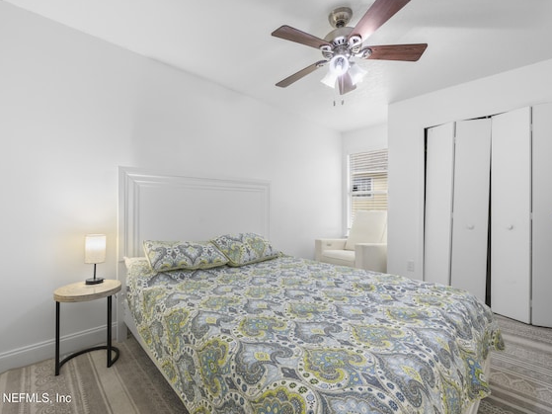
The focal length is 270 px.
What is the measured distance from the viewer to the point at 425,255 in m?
3.32

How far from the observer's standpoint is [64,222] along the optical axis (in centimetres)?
211

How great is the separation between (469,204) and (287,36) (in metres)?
2.66

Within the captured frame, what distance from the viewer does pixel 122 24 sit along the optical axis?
6.85ft

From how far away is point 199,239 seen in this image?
2899 millimetres

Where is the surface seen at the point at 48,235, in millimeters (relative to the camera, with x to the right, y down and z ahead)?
(-1694, 214, 2053)

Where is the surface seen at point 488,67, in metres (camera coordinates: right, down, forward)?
(2.09, -1.37, 2.63)

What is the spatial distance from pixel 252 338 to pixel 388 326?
59 centimetres

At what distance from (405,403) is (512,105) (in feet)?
10.5

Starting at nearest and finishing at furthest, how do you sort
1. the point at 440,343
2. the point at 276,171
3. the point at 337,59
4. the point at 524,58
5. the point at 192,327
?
the point at 440,343, the point at 192,327, the point at 337,59, the point at 524,58, the point at 276,171

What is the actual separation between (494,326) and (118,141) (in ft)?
10.2

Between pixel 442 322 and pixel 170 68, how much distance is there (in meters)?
3.01

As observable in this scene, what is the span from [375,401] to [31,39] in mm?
2979

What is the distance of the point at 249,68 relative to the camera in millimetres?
2700

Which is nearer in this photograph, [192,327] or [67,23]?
[192,327]

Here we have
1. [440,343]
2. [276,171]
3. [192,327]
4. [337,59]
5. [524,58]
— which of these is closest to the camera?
[440,343]

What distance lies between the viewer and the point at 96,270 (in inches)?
88.2

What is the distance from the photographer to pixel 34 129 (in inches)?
78.8

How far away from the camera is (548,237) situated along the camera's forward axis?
250 cm

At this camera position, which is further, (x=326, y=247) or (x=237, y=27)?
(x=326, y=247)

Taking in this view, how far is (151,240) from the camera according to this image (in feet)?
8.20

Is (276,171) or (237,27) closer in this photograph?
(237,27)

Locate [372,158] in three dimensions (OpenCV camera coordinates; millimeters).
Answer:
(1601, -798, 4460)
